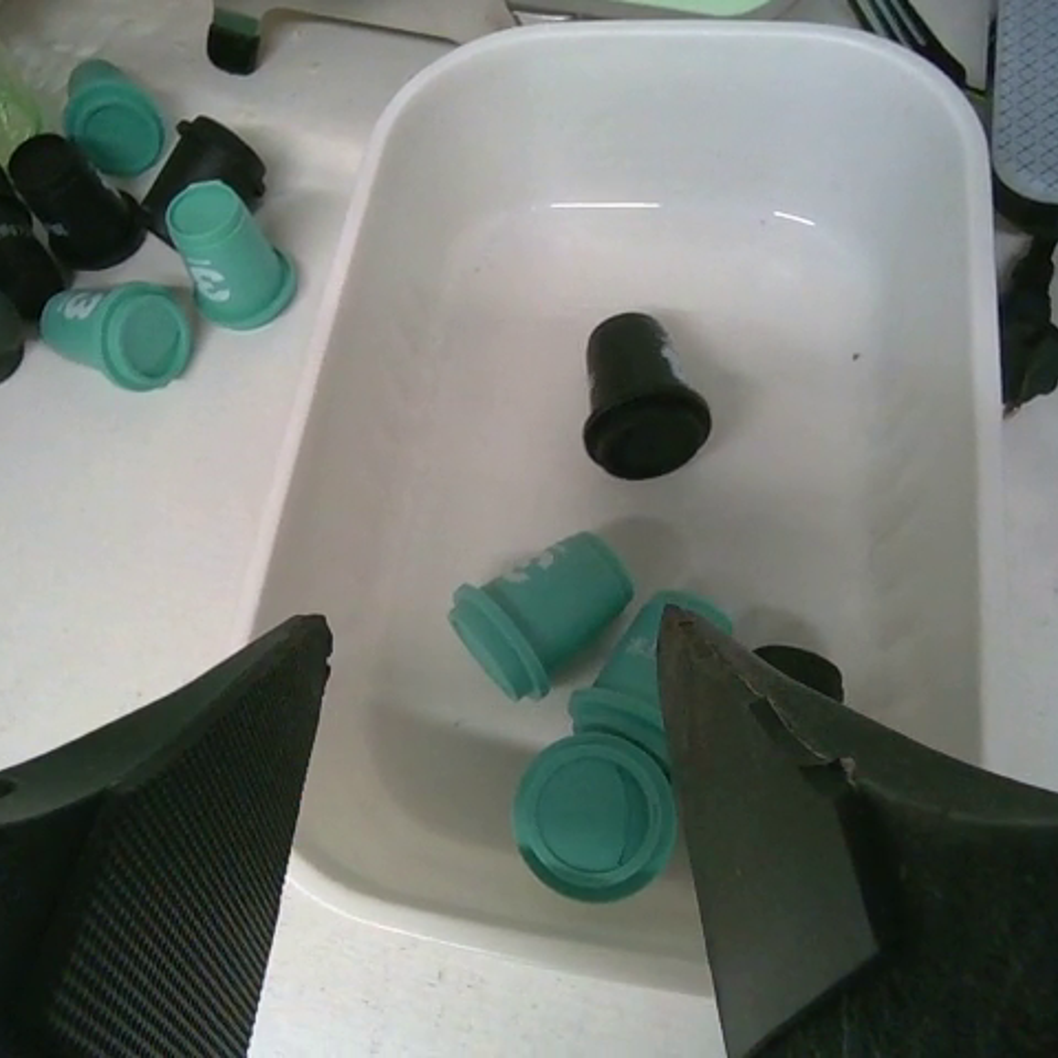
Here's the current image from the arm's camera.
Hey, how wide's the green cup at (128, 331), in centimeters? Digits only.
3.0

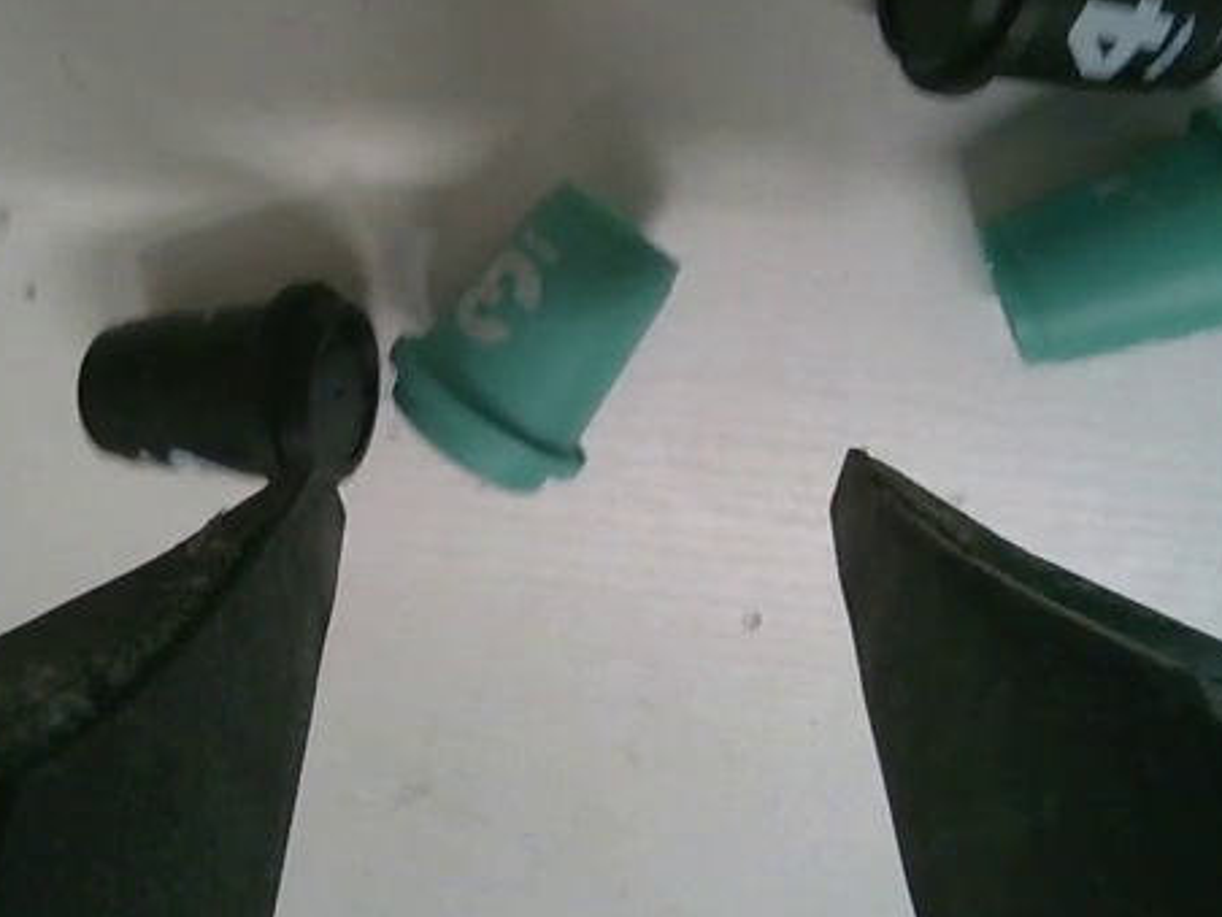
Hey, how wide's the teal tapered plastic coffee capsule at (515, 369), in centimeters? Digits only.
2.7

